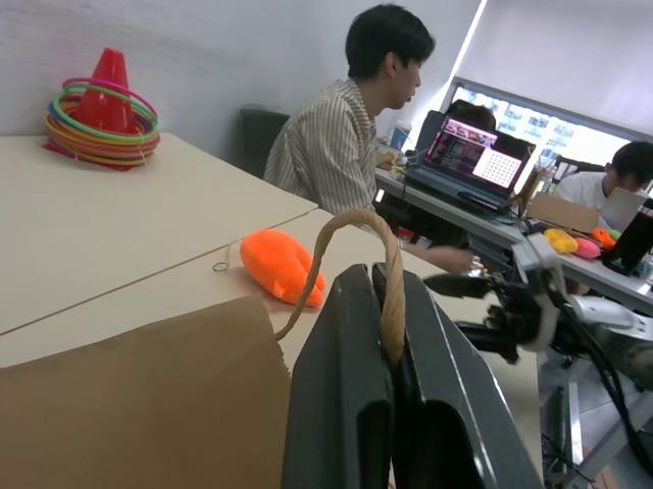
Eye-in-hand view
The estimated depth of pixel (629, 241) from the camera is 104.1 cm.
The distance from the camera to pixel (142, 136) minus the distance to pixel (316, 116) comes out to -34.3 cm.
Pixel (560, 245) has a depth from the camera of 106.4 cm.
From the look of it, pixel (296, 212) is 74.4 cm from the camera.
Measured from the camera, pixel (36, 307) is 35.0 cm away.
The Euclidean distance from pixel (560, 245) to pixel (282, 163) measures 79.1 cm.
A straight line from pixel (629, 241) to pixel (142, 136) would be 118.2 cm long.
